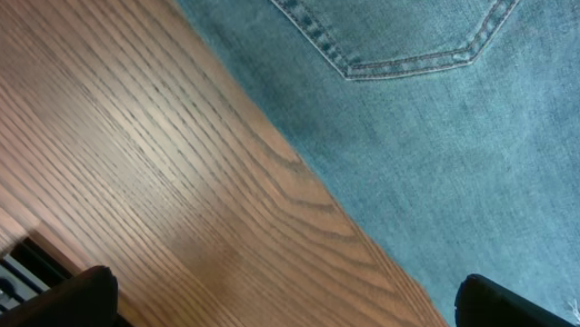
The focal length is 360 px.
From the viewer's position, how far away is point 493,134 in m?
0.215

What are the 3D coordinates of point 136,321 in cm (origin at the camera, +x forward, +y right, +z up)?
(30.3, -12.9, -13.3)

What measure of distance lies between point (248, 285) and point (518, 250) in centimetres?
19.7

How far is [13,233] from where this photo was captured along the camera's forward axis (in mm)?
266

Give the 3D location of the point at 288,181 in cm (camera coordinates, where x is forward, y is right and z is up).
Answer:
(23.6, -0.1, -1.2)

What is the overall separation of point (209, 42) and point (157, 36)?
1.16 inches

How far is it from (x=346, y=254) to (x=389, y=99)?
0.116m

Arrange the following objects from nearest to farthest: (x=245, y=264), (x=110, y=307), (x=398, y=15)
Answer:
1. (x=110, y=307)
2. (x=398, y=15)
3. (x=245, y=264)

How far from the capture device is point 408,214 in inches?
9.57

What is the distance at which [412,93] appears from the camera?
8.12 inches

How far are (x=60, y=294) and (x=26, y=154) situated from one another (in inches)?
8.18

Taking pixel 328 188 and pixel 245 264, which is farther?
pixel 245 264

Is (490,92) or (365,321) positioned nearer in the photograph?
(490,92)

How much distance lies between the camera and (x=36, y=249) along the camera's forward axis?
0.879 ft

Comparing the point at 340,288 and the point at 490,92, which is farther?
the point at 340,288

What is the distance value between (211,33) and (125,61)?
5.4 cm

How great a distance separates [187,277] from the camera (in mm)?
278

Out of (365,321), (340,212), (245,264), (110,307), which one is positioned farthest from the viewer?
(365,321)

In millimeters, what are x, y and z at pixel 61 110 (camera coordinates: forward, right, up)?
(221, -141, 33)

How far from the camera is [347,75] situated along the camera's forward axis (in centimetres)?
20.3

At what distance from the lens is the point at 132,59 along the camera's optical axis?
205 millimetres

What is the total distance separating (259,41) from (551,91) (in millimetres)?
167

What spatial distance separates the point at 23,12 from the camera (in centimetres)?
19.6
